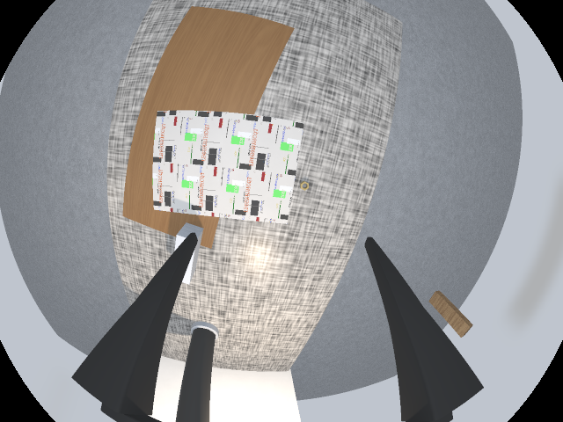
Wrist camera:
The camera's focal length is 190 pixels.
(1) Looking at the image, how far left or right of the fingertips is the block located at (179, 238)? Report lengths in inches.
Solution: 8 in left.
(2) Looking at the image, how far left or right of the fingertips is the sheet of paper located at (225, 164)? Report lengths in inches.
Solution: 4 in left.
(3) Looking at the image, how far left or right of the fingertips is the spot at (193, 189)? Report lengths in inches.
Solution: 7 in left.
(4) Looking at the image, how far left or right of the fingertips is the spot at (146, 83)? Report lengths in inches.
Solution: 11 in left.
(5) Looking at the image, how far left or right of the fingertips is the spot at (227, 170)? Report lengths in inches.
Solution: 4 in left.
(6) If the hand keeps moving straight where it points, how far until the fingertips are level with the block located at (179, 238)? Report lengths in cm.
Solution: 15 cm.
